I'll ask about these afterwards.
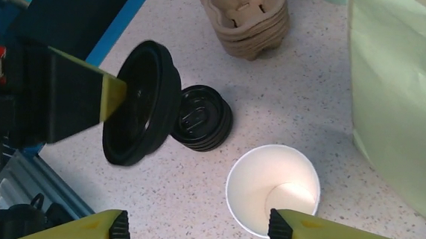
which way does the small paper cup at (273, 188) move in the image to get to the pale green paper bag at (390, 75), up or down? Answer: up
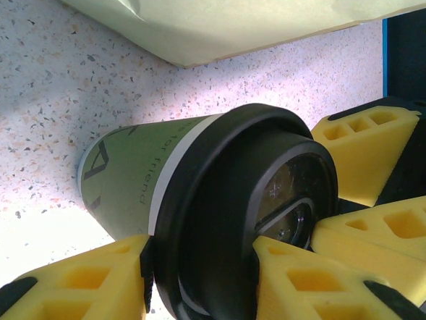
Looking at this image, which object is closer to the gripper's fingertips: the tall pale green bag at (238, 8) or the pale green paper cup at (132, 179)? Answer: pale green paper cup
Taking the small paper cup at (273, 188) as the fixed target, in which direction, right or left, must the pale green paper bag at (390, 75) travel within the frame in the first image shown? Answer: left
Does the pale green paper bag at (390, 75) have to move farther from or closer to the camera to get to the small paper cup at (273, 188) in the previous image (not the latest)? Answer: farther
